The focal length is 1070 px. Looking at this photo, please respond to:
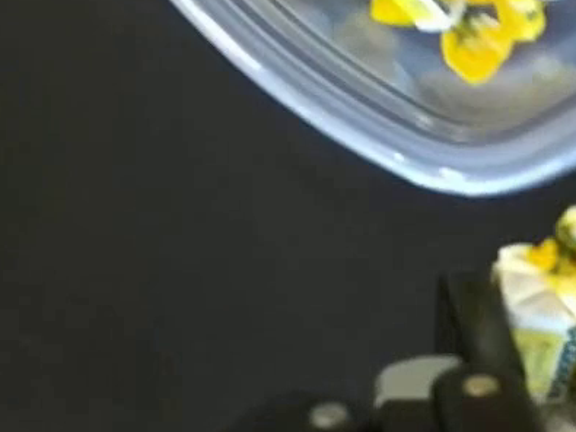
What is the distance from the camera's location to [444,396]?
4.89 inches

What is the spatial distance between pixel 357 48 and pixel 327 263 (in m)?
0.080

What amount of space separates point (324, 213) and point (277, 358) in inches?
2.13

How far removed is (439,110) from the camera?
0.930 ft

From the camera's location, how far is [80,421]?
0.380m

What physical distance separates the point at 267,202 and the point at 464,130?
74 millimetres

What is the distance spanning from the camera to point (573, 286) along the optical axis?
15.9cm

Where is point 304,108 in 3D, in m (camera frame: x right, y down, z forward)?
(0.004, -0.026, 0.257)

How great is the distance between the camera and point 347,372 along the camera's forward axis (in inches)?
13.54

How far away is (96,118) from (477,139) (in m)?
0.123

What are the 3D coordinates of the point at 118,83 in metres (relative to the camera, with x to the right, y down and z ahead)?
(-0.051, -0.040, 0.330)

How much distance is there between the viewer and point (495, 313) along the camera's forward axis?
150 mm

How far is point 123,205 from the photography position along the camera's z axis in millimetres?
345

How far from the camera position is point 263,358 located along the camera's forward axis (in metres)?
0.351

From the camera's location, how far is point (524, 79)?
28.4 cm

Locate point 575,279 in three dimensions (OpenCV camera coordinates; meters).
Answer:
(0.044, 0.010, 0.160)
